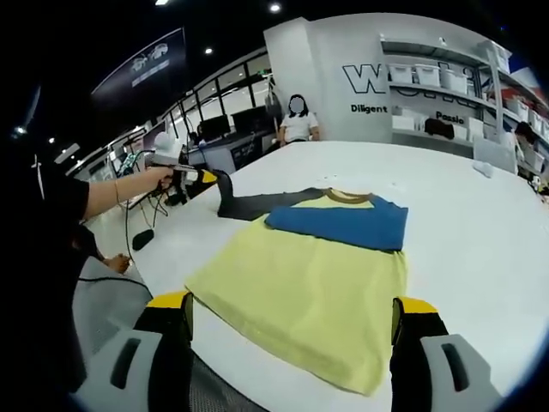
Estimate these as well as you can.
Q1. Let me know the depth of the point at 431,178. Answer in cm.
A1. Depth: 47.3 centimeters.

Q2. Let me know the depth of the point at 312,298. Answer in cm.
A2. Depth: 24.2 centimeters.

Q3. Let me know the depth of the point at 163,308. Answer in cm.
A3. Depth: 7.5 centimeters.

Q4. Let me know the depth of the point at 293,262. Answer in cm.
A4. Depth: 30.9 centimeters.

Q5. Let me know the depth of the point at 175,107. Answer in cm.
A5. Depth: 434.3 centimeters.

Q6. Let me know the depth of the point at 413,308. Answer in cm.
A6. Depth: 7.2 centimeters.

